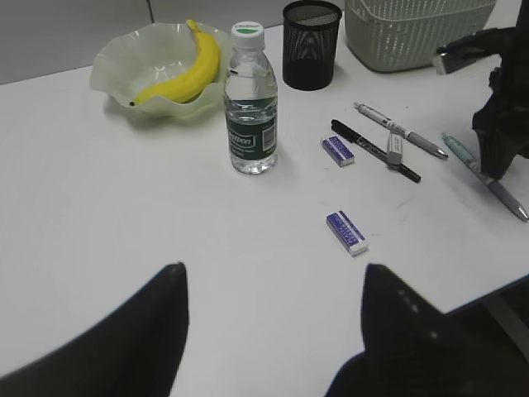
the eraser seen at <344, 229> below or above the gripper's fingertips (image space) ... above
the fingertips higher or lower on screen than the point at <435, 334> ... higher
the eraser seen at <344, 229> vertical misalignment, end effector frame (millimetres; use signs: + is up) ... -122
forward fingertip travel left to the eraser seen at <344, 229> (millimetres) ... 275
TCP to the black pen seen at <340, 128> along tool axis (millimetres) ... 424
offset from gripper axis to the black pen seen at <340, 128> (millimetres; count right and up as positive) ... 96, -51
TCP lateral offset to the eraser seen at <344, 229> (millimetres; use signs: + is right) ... 79
